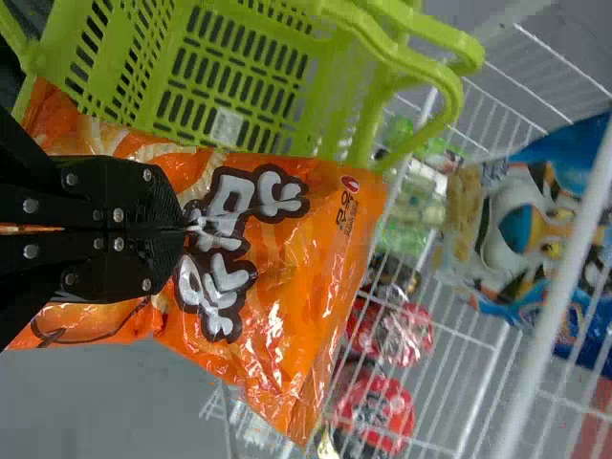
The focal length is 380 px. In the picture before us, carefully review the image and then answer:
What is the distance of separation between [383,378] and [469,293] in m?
0.199

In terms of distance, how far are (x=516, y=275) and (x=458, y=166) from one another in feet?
1.364

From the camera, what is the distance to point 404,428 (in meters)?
0.585

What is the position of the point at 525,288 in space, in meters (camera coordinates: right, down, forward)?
(0.225, 0.064, 0.391)

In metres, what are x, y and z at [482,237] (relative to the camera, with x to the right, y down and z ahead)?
(0.202, 0.012, 0.441)

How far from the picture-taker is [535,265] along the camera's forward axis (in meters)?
0.389

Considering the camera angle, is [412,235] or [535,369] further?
[412,235]

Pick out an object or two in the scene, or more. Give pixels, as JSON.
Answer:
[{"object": "orange snack bag", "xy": [286, 277]}, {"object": "green basket", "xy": [225, 66]}]

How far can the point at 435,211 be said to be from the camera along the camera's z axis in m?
0.764

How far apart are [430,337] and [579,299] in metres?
0.268

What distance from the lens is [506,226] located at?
1.379ft

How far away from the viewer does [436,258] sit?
509 millimetres

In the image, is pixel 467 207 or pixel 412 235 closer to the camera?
pixel 467 207

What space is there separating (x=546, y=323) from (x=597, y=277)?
173mm

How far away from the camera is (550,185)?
1.308 feet

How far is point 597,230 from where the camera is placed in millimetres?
352

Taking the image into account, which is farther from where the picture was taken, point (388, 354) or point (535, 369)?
point (388, 354)

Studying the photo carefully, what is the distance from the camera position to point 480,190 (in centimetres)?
46.1
